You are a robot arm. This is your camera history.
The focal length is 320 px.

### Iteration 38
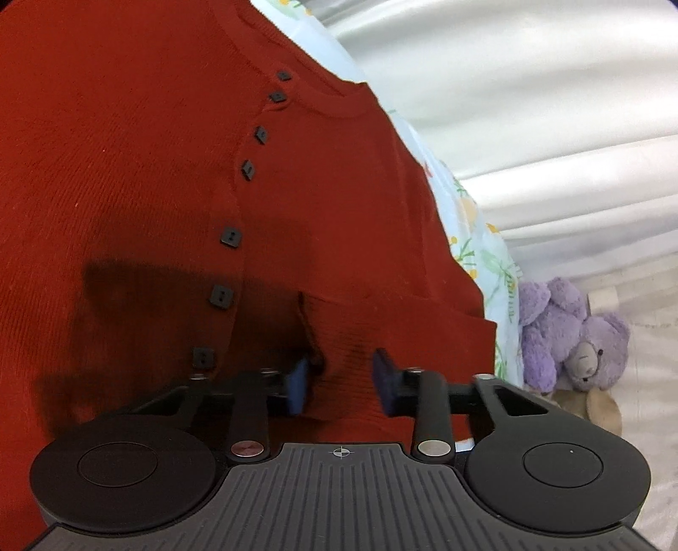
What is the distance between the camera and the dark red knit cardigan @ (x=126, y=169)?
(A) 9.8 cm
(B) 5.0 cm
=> A
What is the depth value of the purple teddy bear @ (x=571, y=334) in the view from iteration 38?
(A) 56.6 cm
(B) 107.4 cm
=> A

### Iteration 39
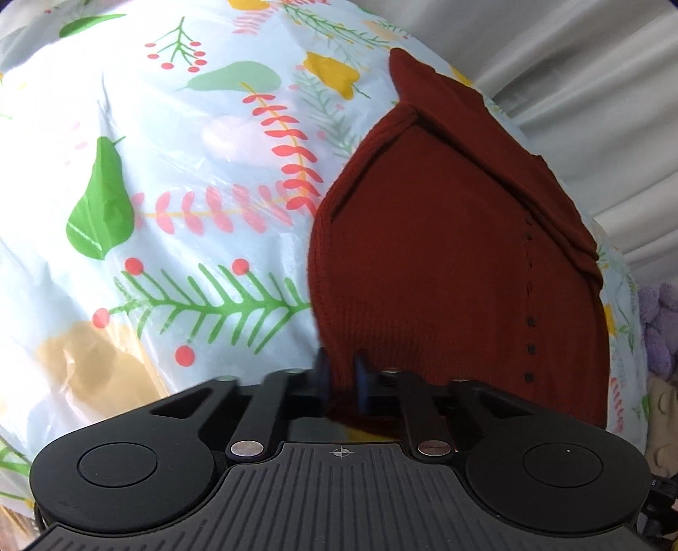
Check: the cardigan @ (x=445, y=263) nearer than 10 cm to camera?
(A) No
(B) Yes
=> A
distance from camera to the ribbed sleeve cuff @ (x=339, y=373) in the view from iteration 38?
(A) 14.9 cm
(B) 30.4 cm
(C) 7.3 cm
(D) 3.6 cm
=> A
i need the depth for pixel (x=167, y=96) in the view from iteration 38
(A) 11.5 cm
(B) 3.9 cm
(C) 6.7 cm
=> A

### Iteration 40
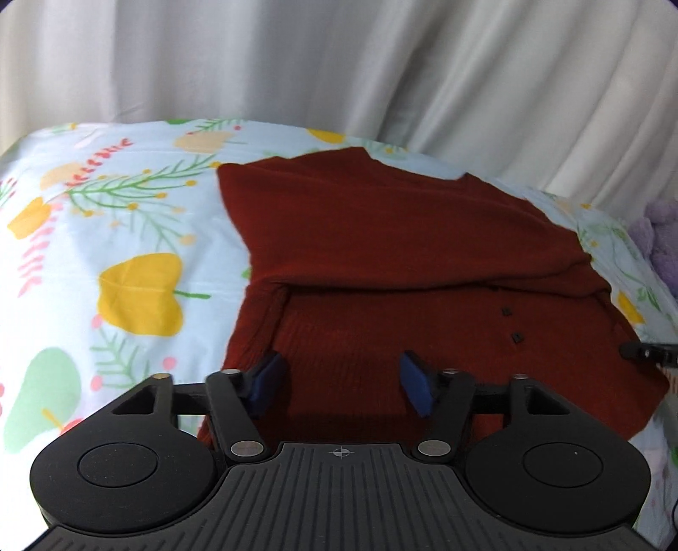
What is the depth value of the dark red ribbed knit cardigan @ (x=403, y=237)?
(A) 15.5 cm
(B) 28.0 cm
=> B
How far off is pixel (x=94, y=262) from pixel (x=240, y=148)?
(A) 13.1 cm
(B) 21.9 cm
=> B
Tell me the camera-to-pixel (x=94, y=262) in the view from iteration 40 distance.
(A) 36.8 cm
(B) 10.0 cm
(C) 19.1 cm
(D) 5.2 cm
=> C

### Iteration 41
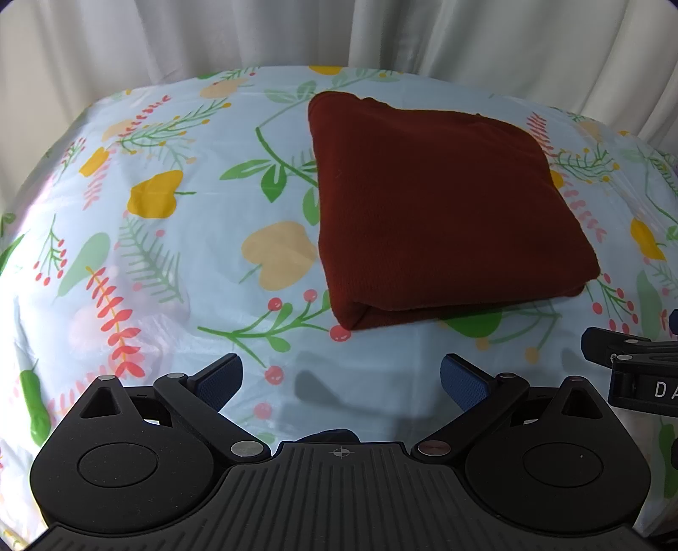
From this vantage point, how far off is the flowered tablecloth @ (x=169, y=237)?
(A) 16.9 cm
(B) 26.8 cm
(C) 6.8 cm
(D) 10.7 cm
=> B
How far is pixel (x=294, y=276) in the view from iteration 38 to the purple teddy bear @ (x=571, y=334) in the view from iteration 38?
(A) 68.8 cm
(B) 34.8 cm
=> A
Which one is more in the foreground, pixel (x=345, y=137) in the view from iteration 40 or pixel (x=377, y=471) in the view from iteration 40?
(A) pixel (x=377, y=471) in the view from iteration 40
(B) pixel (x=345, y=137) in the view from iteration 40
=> A
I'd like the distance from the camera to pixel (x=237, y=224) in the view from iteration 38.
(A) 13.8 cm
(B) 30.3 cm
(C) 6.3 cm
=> A
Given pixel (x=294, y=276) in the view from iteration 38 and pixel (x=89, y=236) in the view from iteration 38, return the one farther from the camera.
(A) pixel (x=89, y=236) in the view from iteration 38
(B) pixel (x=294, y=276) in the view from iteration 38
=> B
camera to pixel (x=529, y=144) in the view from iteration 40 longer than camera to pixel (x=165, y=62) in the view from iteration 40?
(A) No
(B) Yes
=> B
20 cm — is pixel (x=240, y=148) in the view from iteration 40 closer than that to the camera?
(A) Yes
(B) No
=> B
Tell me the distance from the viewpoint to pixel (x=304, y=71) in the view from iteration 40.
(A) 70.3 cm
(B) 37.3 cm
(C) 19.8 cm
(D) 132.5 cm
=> B
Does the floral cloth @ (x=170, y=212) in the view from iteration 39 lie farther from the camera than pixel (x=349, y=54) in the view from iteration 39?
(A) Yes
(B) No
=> B
